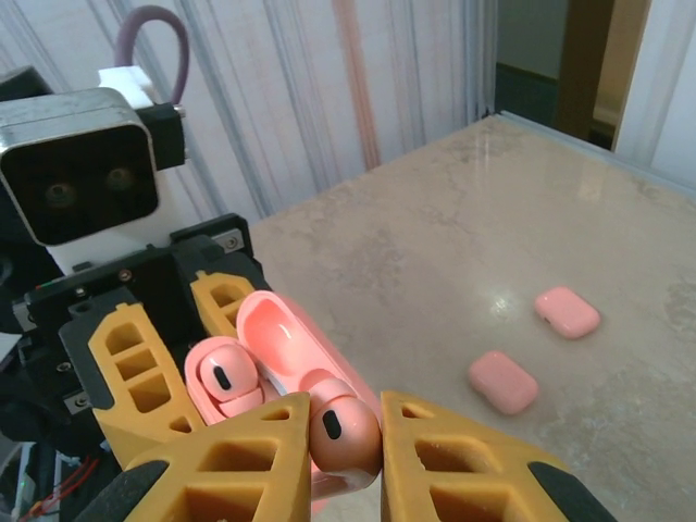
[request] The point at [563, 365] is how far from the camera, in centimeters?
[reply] 41.2 cm
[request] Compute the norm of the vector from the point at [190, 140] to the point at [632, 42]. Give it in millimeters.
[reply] 674 mm
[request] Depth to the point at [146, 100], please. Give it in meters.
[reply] 0.156 m
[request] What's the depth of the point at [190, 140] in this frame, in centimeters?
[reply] 65.5 cm
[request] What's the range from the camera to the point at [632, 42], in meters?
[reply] 0.625 m
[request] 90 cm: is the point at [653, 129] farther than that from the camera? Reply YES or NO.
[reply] NO
